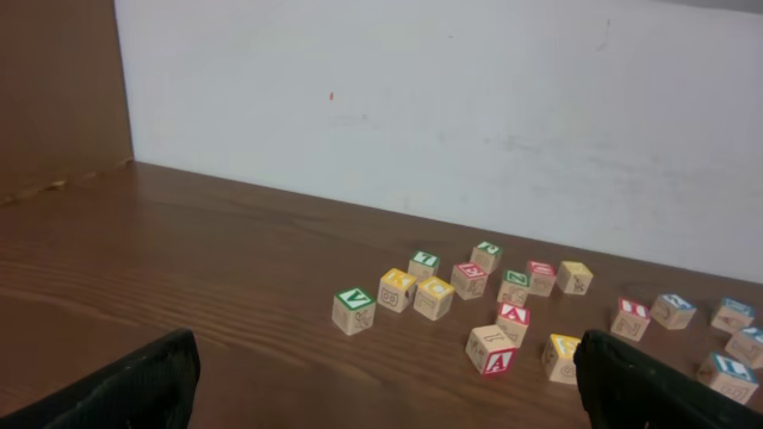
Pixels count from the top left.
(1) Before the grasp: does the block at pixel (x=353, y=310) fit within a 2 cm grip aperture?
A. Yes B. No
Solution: B
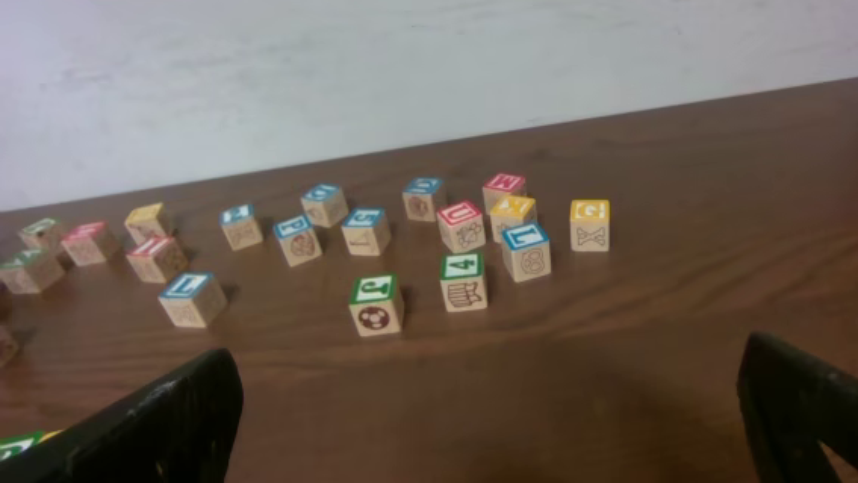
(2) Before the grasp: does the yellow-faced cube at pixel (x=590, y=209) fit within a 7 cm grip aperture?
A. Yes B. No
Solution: A
